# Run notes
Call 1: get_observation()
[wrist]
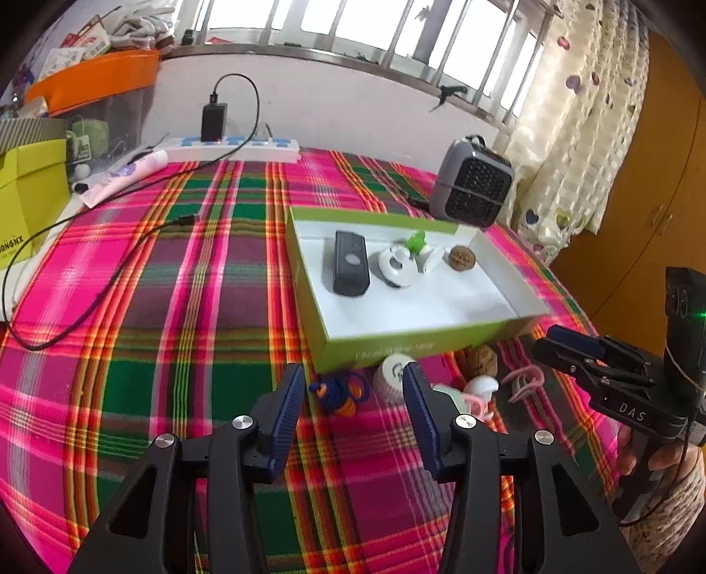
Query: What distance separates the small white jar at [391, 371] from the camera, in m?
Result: Estimated at 0.158 m.
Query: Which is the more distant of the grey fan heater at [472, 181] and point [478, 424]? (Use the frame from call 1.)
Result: It's the grey fan heater at [472, 181].
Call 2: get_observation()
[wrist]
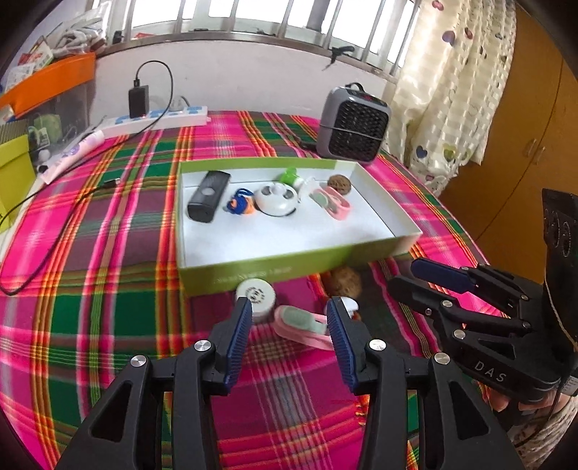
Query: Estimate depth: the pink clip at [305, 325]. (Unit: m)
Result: Approximately 0.139 m.
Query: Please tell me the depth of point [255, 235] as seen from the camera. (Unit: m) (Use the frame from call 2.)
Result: It's roughly 0.208 m from the lens.
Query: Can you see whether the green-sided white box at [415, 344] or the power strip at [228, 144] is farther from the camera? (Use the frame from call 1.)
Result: The farther one is the power strip.
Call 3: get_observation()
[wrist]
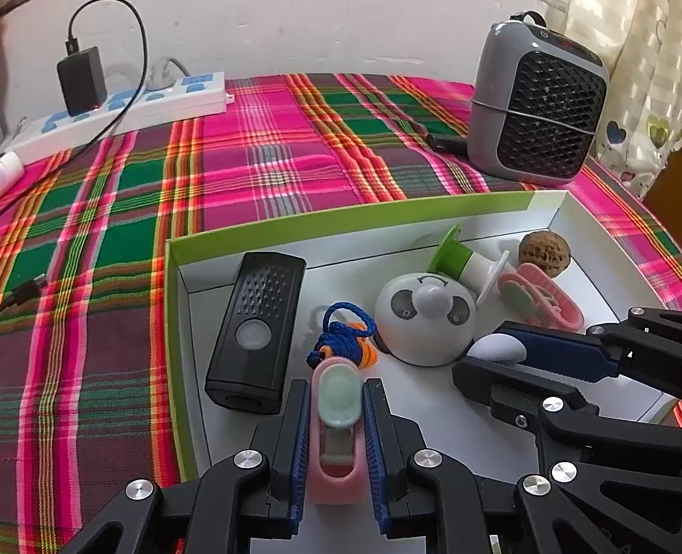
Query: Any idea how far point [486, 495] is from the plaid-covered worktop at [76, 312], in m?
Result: About 0.190 m.
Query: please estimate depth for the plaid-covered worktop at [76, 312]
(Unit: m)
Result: Its depth is about 0.145 m.
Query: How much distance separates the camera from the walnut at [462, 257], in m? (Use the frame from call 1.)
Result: Maybe 0.283 m.
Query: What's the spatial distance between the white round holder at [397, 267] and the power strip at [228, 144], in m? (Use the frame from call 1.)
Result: approx 0.347 m
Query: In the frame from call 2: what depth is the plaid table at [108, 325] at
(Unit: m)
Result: Roughly 0.119 m from the viewpoint.
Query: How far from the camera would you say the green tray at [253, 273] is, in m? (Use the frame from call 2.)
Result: Its depth is about 0.155 m.
